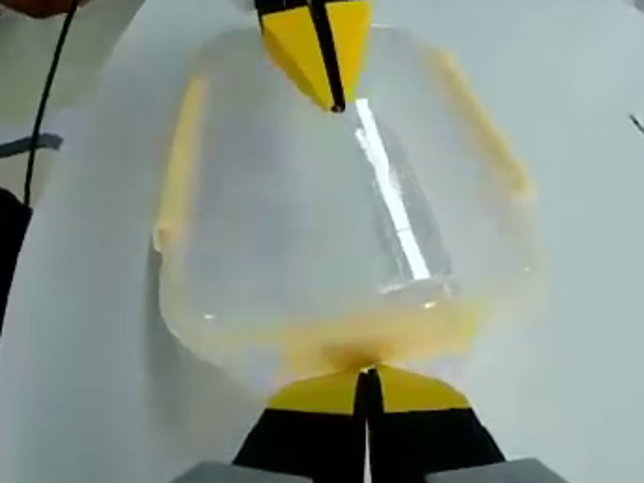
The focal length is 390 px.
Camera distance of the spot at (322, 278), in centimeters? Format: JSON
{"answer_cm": 21}
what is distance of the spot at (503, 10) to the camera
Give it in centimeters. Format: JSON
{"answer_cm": 50}
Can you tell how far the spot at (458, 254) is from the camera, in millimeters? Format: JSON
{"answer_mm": 223}
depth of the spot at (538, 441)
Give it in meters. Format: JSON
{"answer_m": 0.16}
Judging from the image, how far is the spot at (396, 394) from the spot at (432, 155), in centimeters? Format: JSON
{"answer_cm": 21}
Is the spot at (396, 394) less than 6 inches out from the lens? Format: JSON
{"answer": true}
